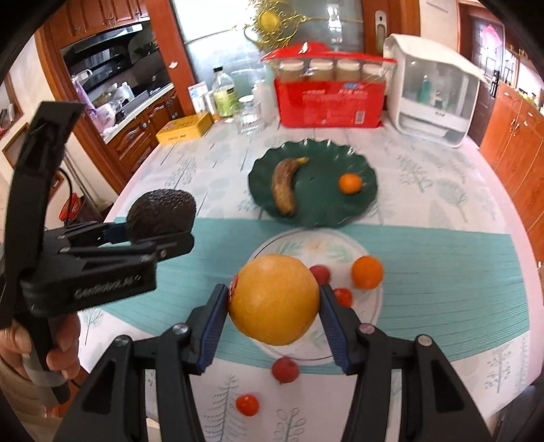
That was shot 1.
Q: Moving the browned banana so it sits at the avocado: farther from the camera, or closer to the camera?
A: Closer.
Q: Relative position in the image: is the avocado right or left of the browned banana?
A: Left.
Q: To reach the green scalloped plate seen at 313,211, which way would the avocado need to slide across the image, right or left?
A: Right.
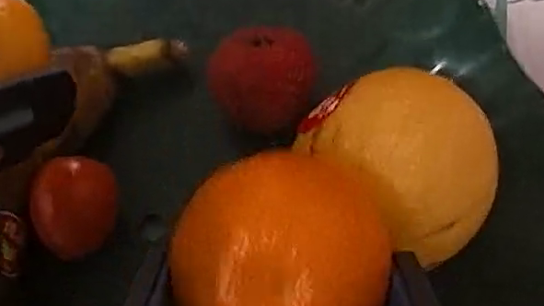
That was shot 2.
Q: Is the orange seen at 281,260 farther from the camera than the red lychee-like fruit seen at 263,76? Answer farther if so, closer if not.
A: Closer.
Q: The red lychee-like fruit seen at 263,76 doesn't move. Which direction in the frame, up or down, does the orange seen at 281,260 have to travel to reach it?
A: Up.
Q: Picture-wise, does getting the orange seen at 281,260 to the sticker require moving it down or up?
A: Up.
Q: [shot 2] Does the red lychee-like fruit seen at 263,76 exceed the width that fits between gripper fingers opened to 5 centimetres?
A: Nope.
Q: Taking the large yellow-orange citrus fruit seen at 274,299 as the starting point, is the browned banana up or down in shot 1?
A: Up.
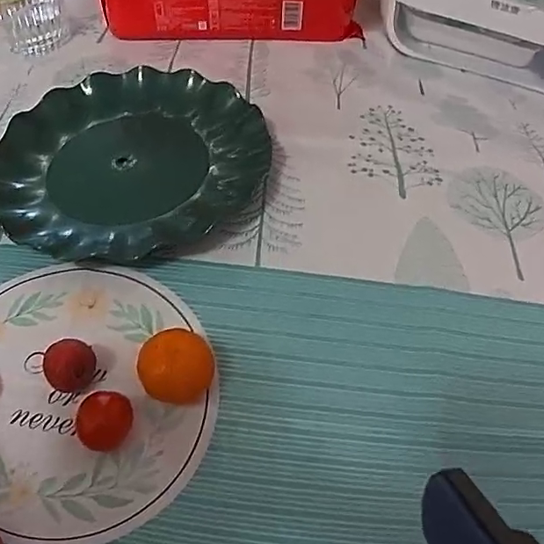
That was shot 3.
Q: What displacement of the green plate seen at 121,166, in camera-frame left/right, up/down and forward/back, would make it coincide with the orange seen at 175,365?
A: 5.3 centimetres to the right, 15.5 centimetres down, 13.2 centimetres back.
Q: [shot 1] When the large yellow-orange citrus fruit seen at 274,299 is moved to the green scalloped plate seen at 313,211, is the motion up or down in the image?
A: Up.
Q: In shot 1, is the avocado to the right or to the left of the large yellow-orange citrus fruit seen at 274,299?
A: Left.
